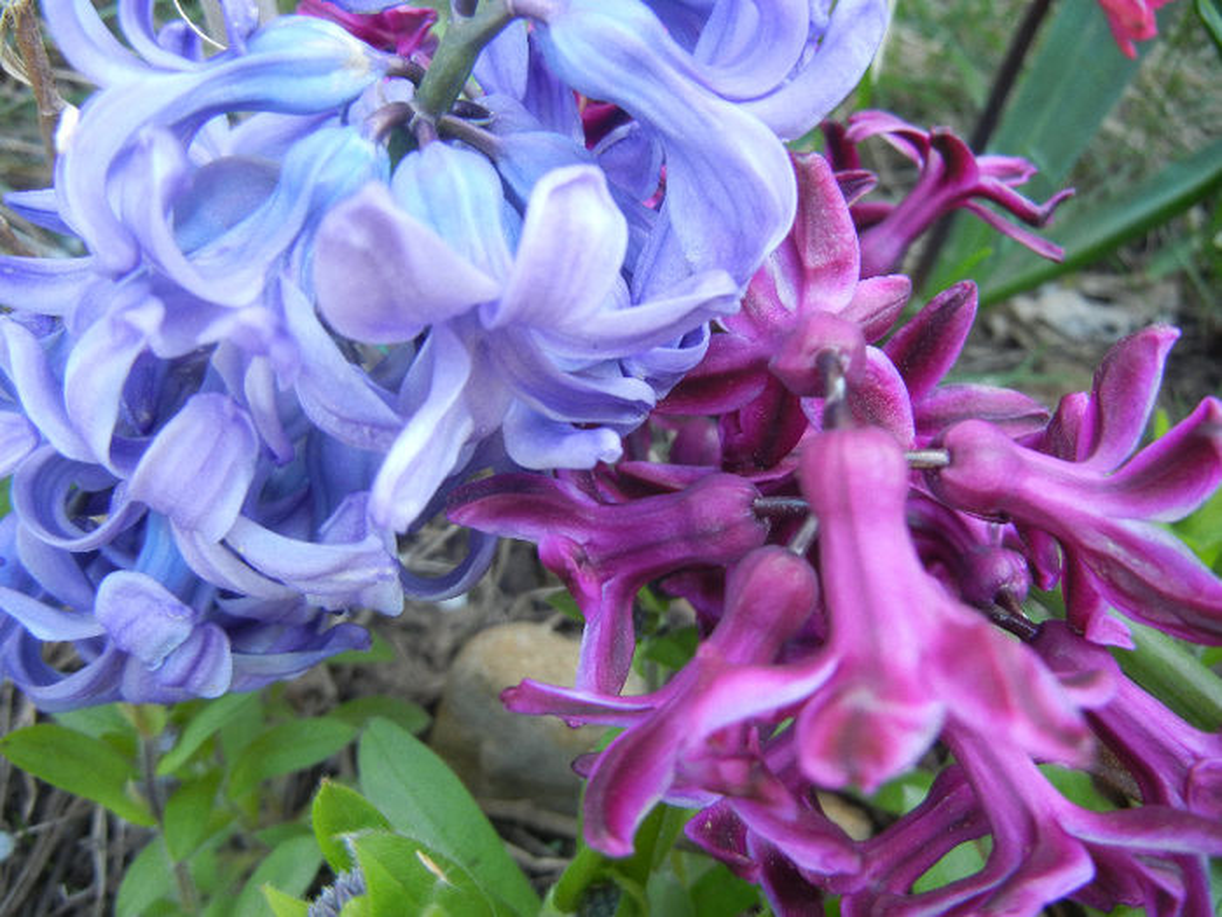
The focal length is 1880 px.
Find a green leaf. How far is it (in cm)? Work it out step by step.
Position in the image: (437, 809)
Opposite edges: (363, 736), (536, 910)
Apparent size = √((536 − 363)² + (910 − 736)²) = 245 px
Actual size ≈ 2.9 cm
Depth = focal length × actual size / apparent size = 1880 × 2.9 / 245 = 22.3 cm
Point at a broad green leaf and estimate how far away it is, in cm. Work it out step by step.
Position in the image: (287, 751)
Opposite edges: (229, 778), (348, 723)
Apparent size = √((348 − 229)² + (778 − 723)²) = 131 px
Actual size ≈ 1.7 cm
Depth = focal length × actual size / apparent size = 1880 × 1.7 / 131 = 24.4 cm
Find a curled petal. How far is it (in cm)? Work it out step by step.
Position in the image: (199, 463)
Opposite edges: (175, 523), (229, 399)
Apparent size = √((229 − 175)² + (523 − 399)²) = 135 px
Actual size ≈ 1.3 cm
Depth = focal length × actual size / apparent size = 1880 × 1.3 / 135 = 18.1 cm
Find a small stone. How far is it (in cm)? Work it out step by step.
Position in the image: (505, 732)
Opposite edges: (498, 626), (524, 797)
Apparent size = √((524 − 498)² + (797 − 626)²) = 173 px
Actual size ≈ 2.5 cm
Depth = focal length × actual size / apparent size = 1880 × 2.5 / 173 = 27.2 cm
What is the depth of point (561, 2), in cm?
17.7
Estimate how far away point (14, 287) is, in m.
0.185
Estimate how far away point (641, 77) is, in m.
0.176
